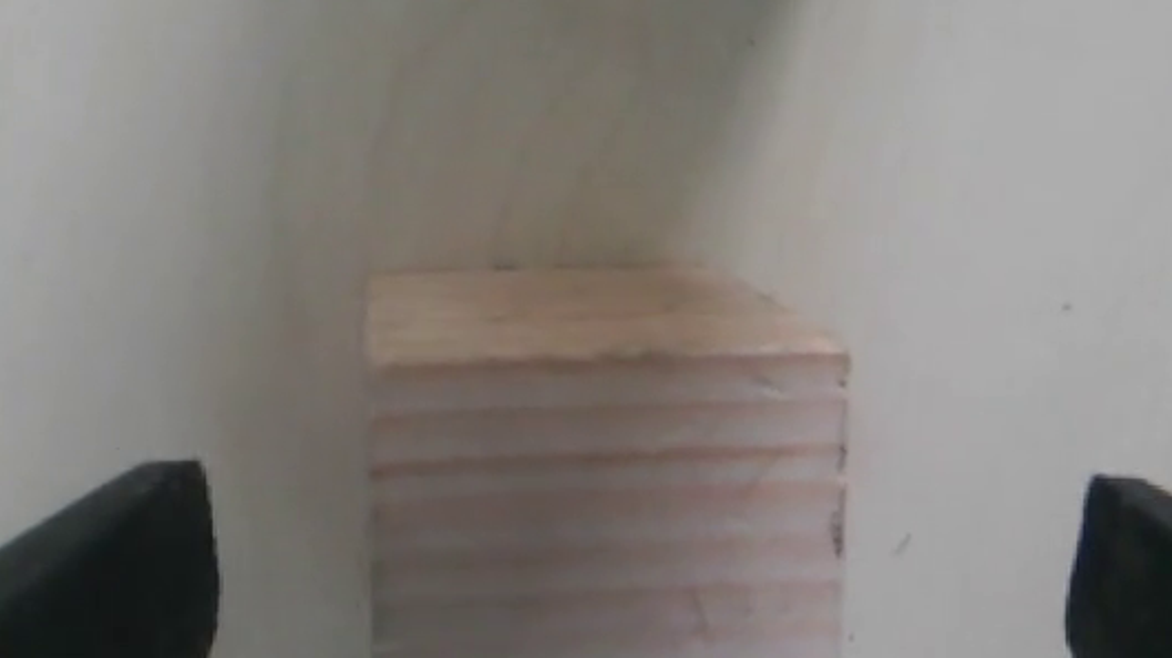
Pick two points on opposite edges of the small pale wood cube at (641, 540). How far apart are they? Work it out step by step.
Real size ~ 4.8 cm
Endpoints: (374, 546), (842, 536)
Size in the image = sqrt((842 - 374)**2 + (546 - 536)**2) = 468 px
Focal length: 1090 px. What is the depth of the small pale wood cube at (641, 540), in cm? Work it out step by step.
Depth = focal length * real size / size in the image = 1090 * 4.8 / 468 = 11.2 cm
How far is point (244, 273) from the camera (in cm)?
14.5
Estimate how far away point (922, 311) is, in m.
0.171
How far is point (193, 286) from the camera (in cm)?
14.4
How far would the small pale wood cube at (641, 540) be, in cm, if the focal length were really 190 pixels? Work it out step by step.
Depth = focal length * real size / size in the image = 190 * 4.8 / 468 = 1.9 cm
